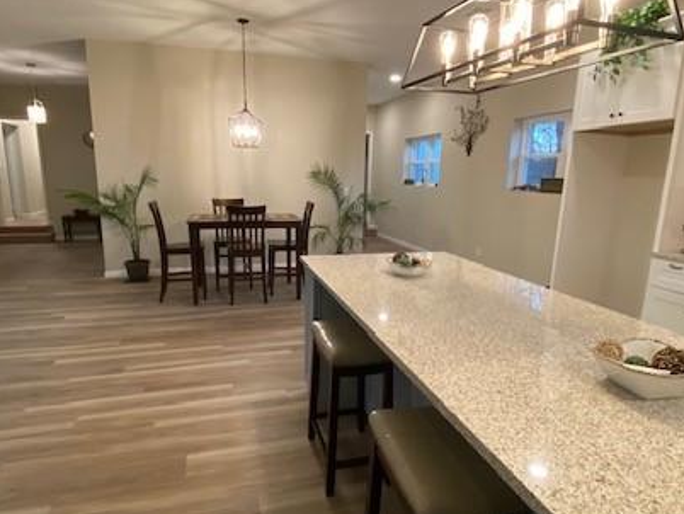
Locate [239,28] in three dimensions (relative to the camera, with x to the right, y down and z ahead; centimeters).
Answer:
(-102, -225, 459)

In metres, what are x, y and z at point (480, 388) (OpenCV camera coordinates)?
(0.34, 0.32, 1.13)

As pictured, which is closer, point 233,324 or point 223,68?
point 233,324

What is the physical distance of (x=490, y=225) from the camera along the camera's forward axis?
19.1 feet

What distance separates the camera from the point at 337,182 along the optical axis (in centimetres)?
616

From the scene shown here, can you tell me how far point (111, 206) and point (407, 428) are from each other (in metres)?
4.90

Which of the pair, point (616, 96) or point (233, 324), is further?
point (233, 324)

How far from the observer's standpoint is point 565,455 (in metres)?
0.87

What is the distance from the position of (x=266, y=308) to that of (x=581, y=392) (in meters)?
3.65

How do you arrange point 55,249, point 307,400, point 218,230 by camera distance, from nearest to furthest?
1. point 307,400
2. point 218,230
3. point 55,249

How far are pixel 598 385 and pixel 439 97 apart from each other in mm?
6202

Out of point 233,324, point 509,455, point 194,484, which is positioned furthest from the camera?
point 233,324

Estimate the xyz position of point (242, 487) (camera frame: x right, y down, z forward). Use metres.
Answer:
(-0.44, 1.01, 2.00)

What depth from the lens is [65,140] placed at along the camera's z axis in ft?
27.1

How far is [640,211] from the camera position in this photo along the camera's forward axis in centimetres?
371

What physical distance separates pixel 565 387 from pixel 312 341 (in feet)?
4.77

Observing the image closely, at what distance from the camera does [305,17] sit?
427 cm

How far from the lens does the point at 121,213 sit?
17.4ft

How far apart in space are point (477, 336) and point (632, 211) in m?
3.03

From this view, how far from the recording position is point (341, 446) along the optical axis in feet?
7.64

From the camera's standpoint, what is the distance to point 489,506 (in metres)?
1.06

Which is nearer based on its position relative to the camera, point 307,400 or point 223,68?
point 307,400

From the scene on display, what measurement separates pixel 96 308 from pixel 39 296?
860 mm
